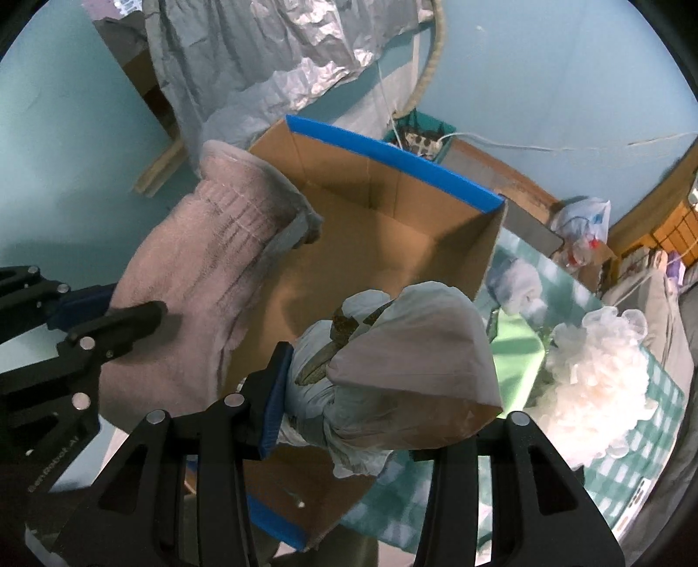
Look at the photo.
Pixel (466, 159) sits 1134 mm from the camera.
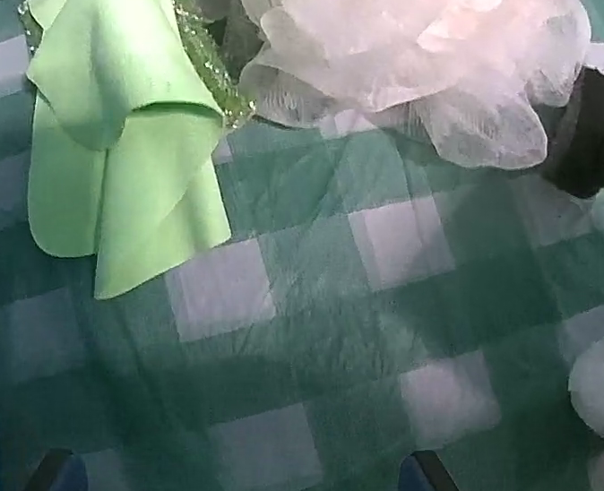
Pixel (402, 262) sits 197 mm from the camera.
